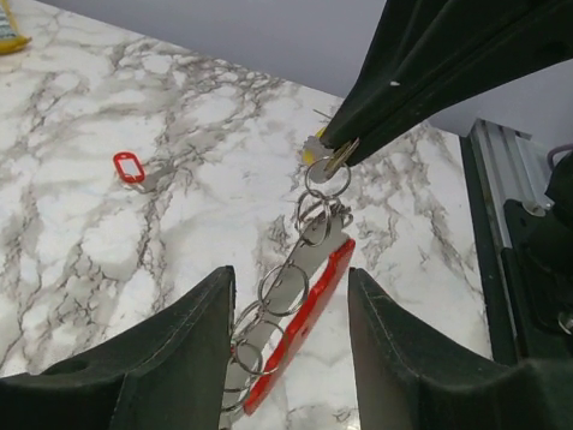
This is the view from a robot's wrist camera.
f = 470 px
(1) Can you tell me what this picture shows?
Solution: A close view from a gripper shows black fingers near a chain of metal rings, with a long red and silver-grey item and a few small colourful things on a pale marbled surface.
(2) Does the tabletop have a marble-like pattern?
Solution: Yes, the surface is pale with grey marble-like veins.
(3) Tell me which of the spot at (518, 132) and the spot at (537, 329) is more distant from the lens.
Solution: Comparing the spot at (537, 329) and the spot at (518, 132), the more distant object is the spot at (518, 132).
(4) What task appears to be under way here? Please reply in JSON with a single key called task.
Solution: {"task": "handling a chain of linked metal rings with a gripper"}
(5) distance from camera to the point at (130, 168)?
Solution: The camera is separated from the point at (130, 168) by 46.4 centimetres.
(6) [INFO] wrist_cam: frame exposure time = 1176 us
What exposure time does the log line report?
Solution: The log line reports an exposure time of 1176 us.
